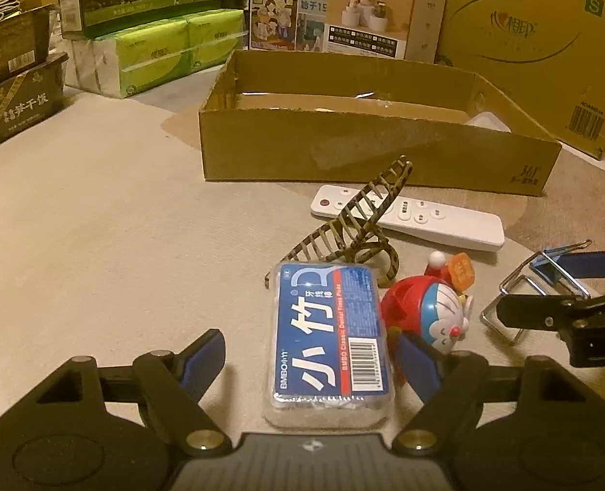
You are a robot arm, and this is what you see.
Of the spot at pixel x=322, y=102 and the blue floss pick box at x=329, y=343, nearest the camera position is the blue floss pick box at x=329, y=343.
The spot at pixel x=327, y=335 sits 15.6 cm from the camera.
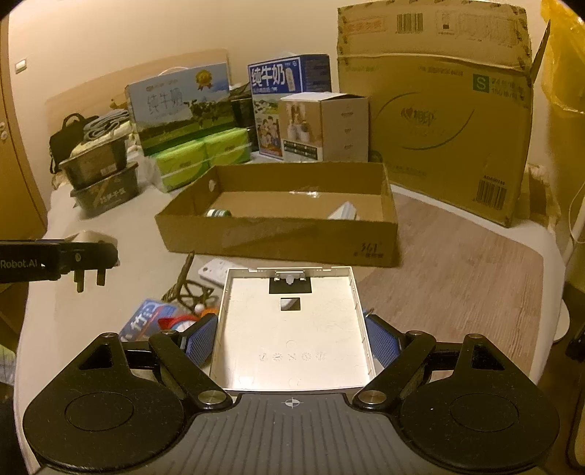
Of the blue packet at x=146, y=323 and the tray at x=278, y=238, nearest the camera position is the blue packet.
The spot at pixel x=275, y=228 sits 33.0 cm from the camera.
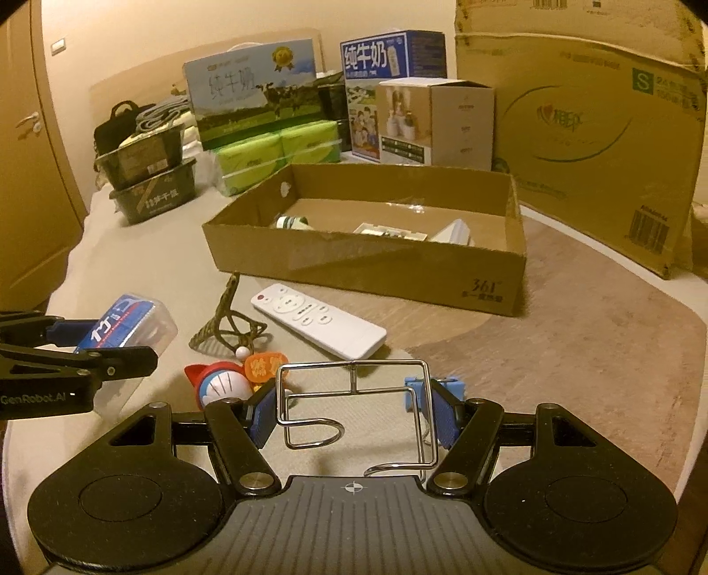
Of the spot at pixel x=599, y=160 and the desk at x=553, y=336, nearest the camera position is the desk at x=553, y=336.
The spot at pixel x=616, y=251 sits 34.2 cm from the camera.
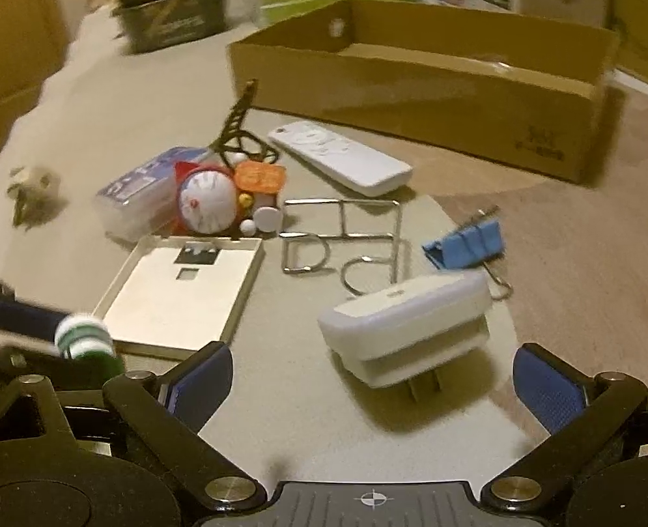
Of the blue binder clip at x=465, y=245 and the white plug-in night light at x=407, y=322, nearest the camera position is the white plug-in night light.
The spot at pixel x=469, y=295 sits 17.9 cm from the camera.
